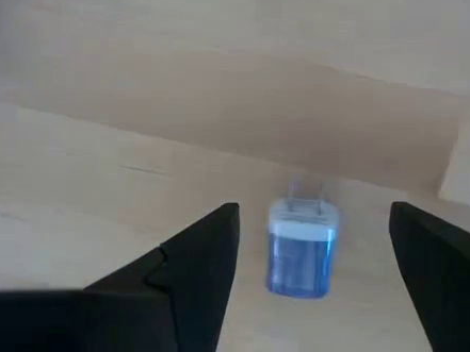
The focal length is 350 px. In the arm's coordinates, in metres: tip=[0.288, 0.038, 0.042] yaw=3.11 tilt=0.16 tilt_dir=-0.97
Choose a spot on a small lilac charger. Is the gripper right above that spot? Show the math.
Small lilac charger: at (304, 248)
Going straight down, the gripper lands at: (320, 167)
Offset right in the image ≈ -0.006 m
Offset up in the image ≈ -0.028 m
Image right, in the arm's axes = (cos(yaw), sin(yaw)) = (cos(3.11), sin(3.11)) = (-1.000, 0.032)
Image up, in the arm's axes = (-sin(yaw), cos(yaw)) = (-0.032, -1.000)
Move = offset right × image right + offset up × image up = -0.006 × (-1.000, 0.032) + (-0.028) × (-0.032, -1.000) = (0.007, 0.028) m
Goal = tip + move = (0.288, 0.038) + (0.007, 0.028) = (0.295, 0.066) m
Length of the move = √(0.007² + 0.028²) = 0.029 m
Lined up (within 0.02 m)? 0.029 ≥ 0.02, so no
